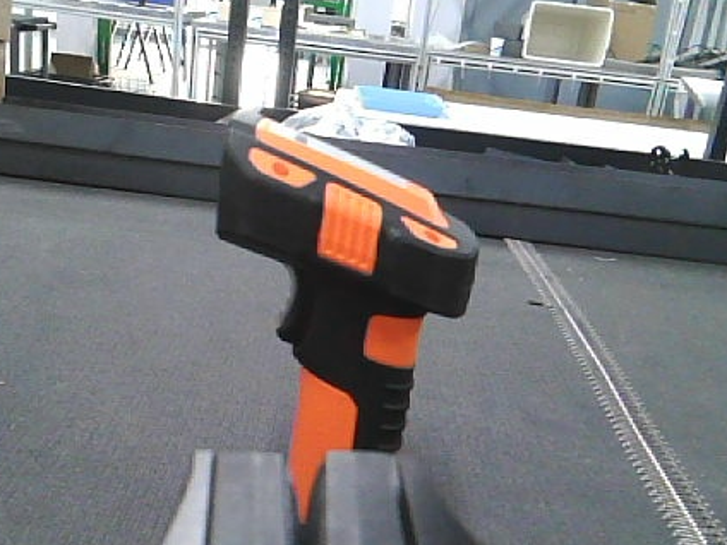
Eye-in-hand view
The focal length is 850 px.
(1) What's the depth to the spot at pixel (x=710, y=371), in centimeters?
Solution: 64.4 cm.
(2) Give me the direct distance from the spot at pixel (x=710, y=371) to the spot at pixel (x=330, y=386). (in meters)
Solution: 0.420 m.
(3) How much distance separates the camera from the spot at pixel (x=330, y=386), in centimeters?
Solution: 32.1 cm.
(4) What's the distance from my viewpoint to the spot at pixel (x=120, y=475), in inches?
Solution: 16.0 in.
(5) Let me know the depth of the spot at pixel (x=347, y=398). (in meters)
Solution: 0.320 m.
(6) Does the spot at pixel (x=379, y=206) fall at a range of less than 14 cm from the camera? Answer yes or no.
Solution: No.
